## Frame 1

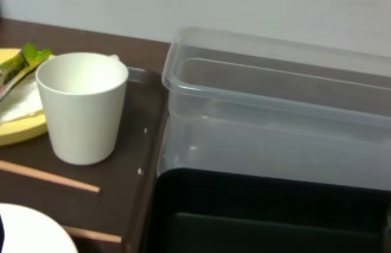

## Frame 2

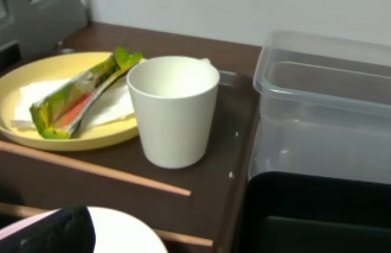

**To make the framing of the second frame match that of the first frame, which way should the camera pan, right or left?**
Right

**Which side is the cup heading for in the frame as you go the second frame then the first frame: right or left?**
Left

